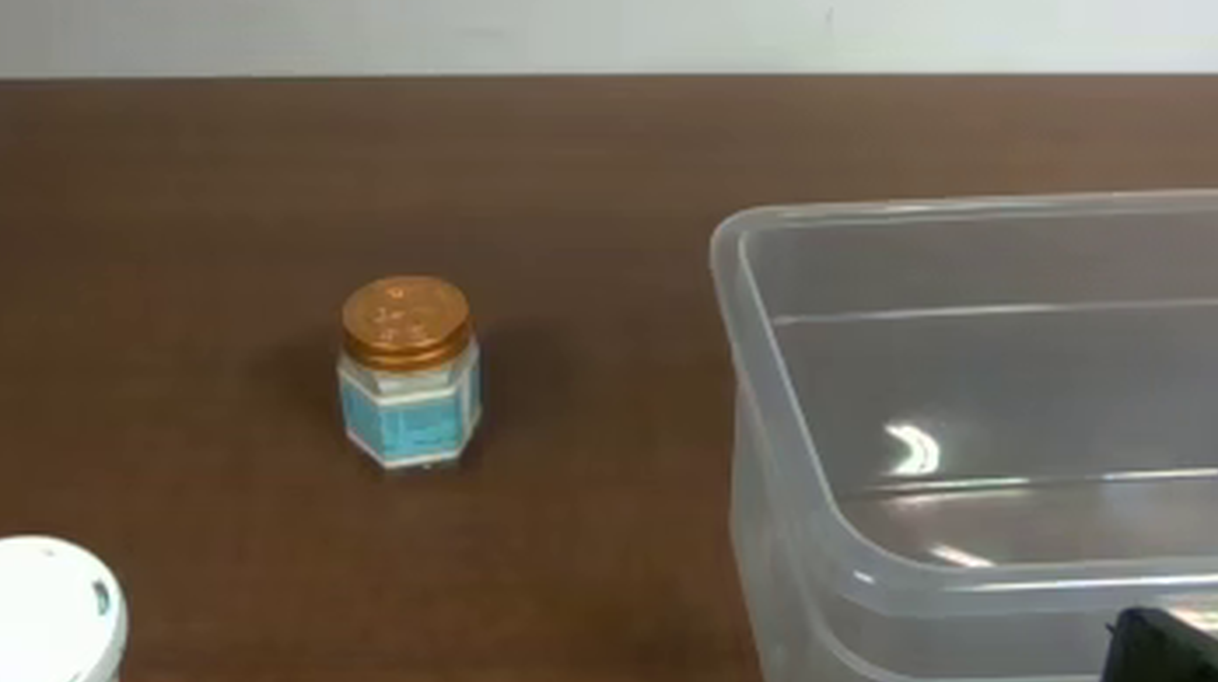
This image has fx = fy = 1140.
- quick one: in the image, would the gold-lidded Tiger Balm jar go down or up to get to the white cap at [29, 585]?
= down
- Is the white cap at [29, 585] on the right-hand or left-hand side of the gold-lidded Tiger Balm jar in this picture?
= left
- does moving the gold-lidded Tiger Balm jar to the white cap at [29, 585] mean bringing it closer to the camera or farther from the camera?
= closer
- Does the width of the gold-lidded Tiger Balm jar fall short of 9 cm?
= Yes
